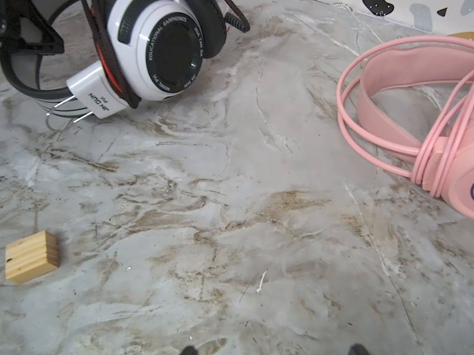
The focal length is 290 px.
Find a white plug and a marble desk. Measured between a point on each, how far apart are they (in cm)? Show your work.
White plug: at (96, 95), depth ≈ 25.7 cm
Marble desk: at (270, 232), depth ≈ 25.2 cm
Gap across the image ≈ 19.4 cm
Depth gap = 25.7 − 25.2 = 0.5 cm
Straight-line distance = √(gap across the image² + depth gap²) = √(19.4² + 0.5²) = 19.4 cm
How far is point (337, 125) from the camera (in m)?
0.314
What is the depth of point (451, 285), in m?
0.230
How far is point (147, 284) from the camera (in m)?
0.230
